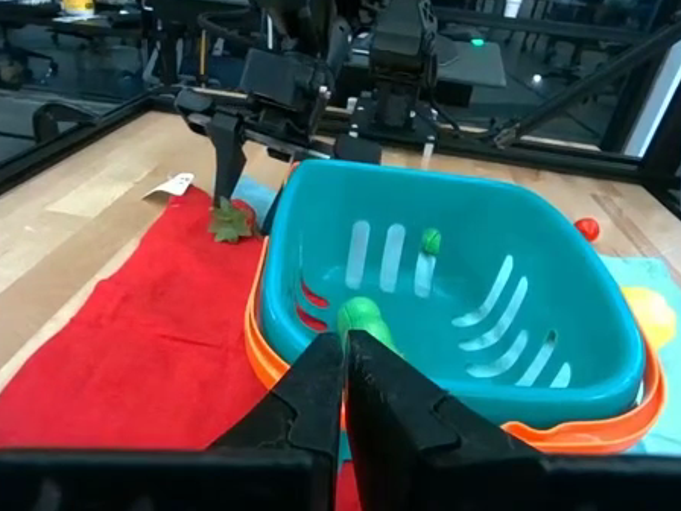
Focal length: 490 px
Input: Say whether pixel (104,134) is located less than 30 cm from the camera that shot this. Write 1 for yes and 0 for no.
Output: 0
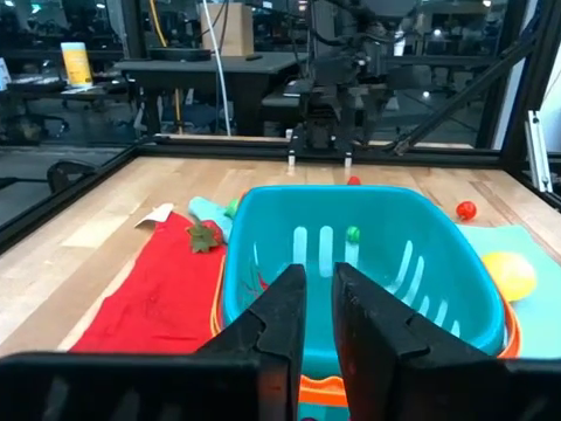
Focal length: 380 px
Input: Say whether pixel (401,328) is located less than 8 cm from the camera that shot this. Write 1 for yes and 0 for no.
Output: 1
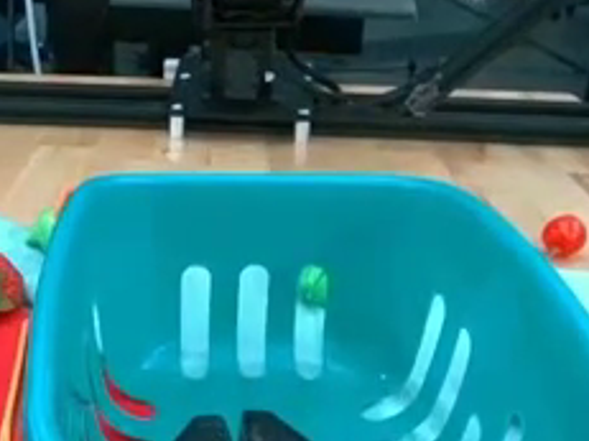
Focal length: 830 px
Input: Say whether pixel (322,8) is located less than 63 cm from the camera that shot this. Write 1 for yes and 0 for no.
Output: 0
